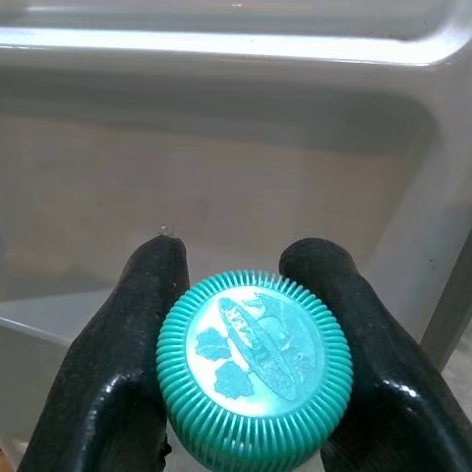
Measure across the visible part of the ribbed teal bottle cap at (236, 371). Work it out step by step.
Actual size: about 3.0 cm
Edge pixels: (157, 371), (351, 371)
Apparent size = 351 - 157 = 194 px
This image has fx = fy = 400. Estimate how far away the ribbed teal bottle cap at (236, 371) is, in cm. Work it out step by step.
Distance = focal length * actual size / apparent size = 400 * 3.0 / 194 = 6.2 cm
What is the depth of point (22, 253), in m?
0.34
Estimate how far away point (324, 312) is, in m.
0.07
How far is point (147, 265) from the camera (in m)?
0.08
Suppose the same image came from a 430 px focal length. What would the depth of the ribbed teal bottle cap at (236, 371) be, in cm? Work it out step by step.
Distance = focal length * actual size / apparent size = 430 * 3.0 / 194 = 6.6 cm
